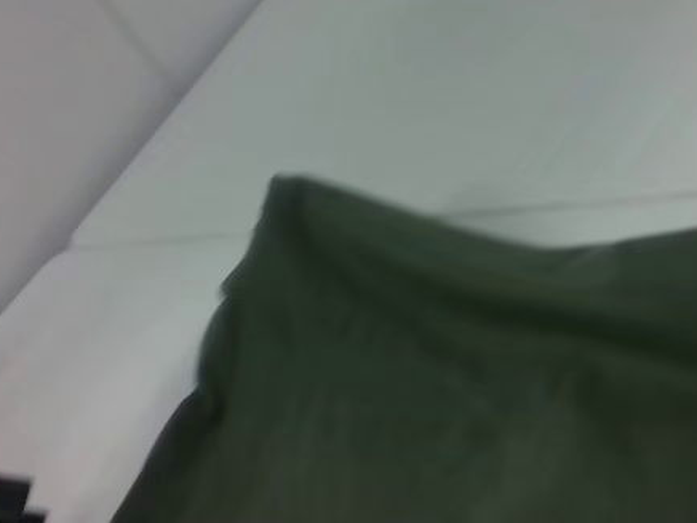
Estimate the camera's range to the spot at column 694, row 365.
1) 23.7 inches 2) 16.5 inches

2

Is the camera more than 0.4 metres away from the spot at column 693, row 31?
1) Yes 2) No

1

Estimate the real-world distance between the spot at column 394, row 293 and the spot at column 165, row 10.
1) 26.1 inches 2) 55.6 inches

1

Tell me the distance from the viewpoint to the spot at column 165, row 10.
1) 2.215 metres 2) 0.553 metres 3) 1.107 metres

3

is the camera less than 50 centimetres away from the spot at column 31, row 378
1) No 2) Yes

1

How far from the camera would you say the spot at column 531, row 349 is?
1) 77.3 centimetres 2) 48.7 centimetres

2

